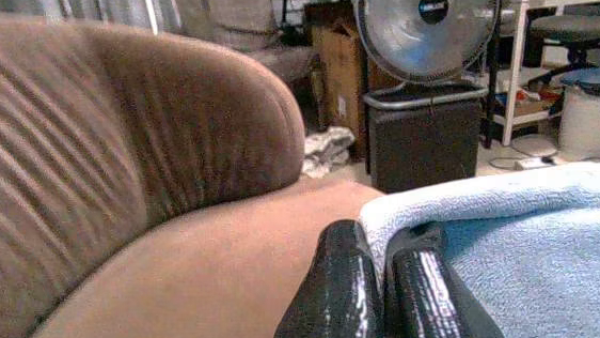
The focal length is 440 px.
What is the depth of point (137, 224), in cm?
69.5
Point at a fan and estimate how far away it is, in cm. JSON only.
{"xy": [426, 8], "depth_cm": 127.3}
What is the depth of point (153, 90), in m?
0.707
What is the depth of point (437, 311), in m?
0.065
